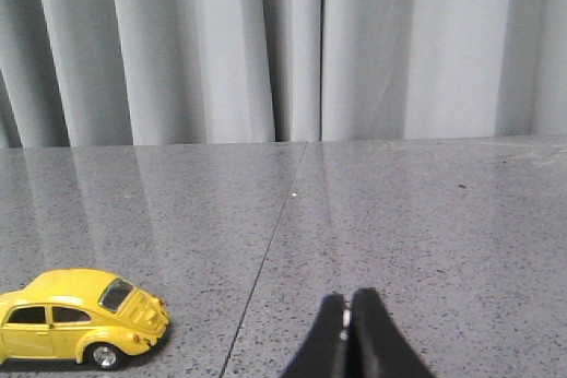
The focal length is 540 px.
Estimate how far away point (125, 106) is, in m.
0.755
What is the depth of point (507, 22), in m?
0.649
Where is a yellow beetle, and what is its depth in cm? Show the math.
Position in the image: (81, 315)
Edge pixels: (81, 361), (87, 269)
Apparent span = sqrt((87 - 81)^2 + (361 - 269)^2) = 92 px
Real span ≈ 4.9 cm
Depth = focal length * real span / apparent span = 540 * 4.9 / 92 = 28.8 cm
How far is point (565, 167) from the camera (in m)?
0.563
